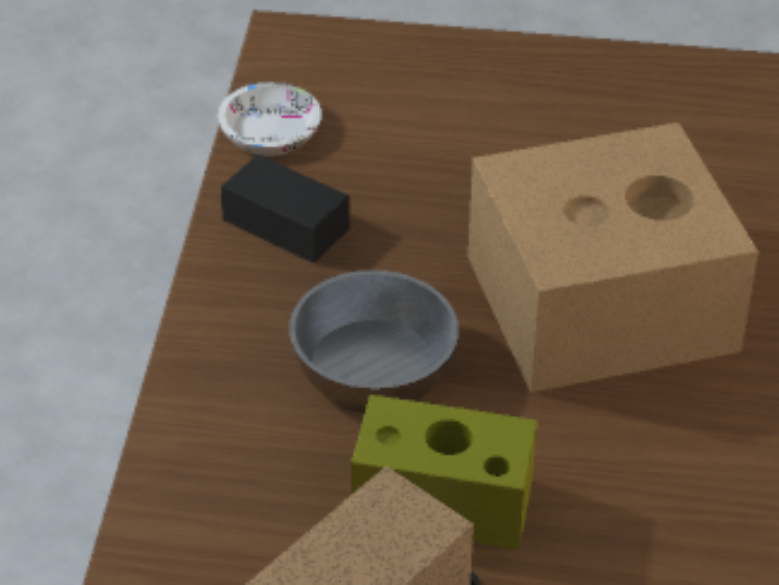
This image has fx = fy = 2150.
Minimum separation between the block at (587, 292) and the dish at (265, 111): 12.6 cm
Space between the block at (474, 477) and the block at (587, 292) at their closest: 5.9 cm
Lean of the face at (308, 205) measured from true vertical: 90°
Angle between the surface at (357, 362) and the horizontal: 0°
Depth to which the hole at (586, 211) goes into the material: 0.4 cm
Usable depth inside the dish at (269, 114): 1.0 cm
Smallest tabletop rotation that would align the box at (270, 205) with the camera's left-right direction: 34°
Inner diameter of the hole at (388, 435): 1.2 cm
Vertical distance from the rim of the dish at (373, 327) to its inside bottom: 2.6 cm
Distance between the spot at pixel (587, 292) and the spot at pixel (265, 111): 28.4 cm
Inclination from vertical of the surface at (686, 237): 90°
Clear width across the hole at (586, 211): 2.4 cm
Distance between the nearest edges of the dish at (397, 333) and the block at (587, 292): 3.0 cm
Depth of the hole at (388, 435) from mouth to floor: 0.4 cm
